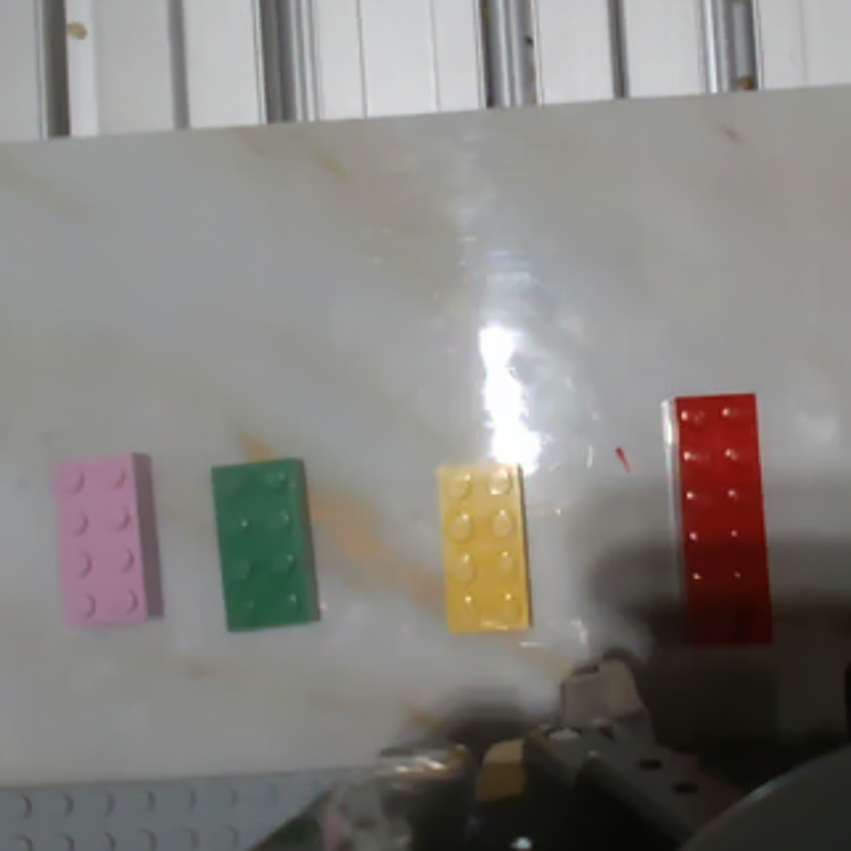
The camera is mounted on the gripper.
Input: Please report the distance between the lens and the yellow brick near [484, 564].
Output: 231 millimetres
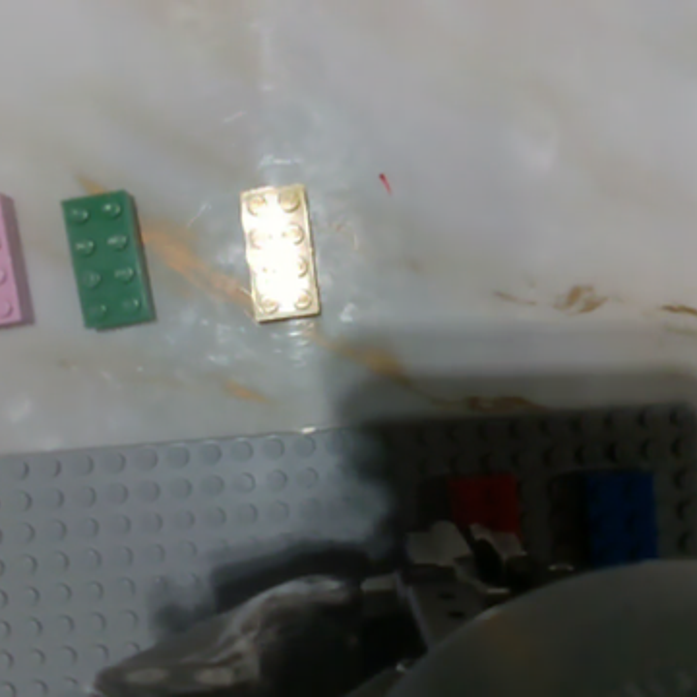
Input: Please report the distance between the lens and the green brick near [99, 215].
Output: 216 millimetres
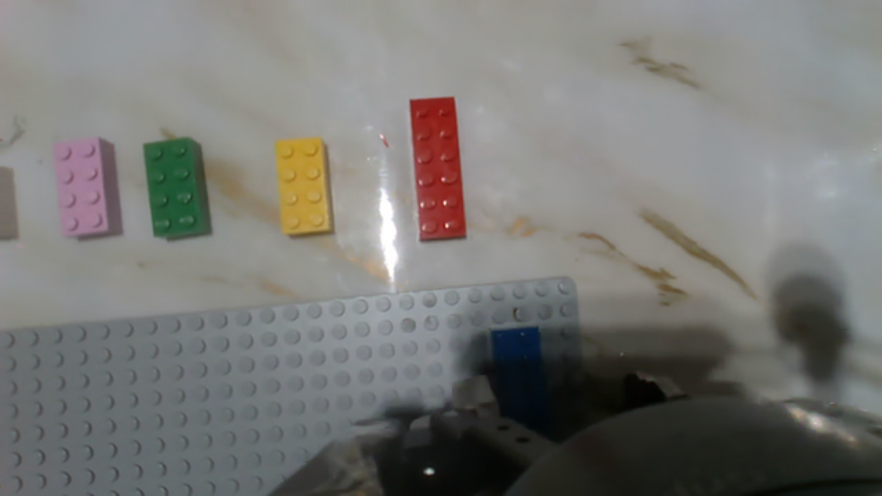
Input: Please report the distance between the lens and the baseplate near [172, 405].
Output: 214 millimetres
